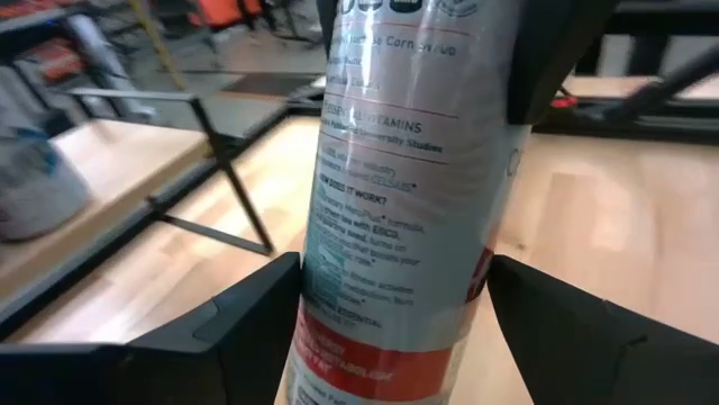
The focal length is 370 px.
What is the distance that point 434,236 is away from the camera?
82 mm

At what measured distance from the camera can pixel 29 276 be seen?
8.39 inches

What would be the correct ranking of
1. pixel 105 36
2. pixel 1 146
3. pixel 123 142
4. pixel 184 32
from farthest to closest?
pixel 184 32 > pixel 105 36 > pixel 123 142 > pixel 1 146

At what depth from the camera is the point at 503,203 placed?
9.1cm

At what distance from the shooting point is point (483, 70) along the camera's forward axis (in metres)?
0.075

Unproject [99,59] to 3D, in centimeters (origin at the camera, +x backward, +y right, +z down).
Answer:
(-275.5, -201.6, -112.2)

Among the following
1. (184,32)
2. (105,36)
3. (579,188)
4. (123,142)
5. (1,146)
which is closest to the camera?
(1,146)

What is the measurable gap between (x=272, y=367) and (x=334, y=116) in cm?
6.0

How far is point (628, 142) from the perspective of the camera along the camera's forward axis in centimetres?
42.2

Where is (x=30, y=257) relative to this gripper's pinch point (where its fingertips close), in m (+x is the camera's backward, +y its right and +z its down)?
(-0.104, -0.207, 0.011)

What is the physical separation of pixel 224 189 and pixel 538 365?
1.625ft

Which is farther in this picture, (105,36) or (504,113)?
(105,36)

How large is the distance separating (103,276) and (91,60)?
3.158 metres

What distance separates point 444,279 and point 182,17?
15.118 feet

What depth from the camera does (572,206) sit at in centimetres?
36.2

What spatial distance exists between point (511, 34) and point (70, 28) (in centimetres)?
349.6

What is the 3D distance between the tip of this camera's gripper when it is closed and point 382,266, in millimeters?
27

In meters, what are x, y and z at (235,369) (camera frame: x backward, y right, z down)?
(-0.063, -0.022, 0.028)

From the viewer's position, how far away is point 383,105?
7.9 cm

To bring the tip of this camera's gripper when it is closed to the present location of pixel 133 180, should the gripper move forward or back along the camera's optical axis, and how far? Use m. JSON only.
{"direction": "forward", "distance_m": 0.153}

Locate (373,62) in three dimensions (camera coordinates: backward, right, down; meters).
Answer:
(-0.080, 0.002, -0.031)

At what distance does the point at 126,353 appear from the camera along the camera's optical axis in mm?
38

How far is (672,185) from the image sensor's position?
0.358 meters

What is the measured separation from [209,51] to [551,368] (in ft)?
15.457

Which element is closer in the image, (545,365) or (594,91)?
(545,365)

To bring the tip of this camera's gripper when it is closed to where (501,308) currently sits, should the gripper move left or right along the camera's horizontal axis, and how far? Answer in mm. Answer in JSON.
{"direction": "right", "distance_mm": 27}

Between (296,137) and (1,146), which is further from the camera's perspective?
(296,137)
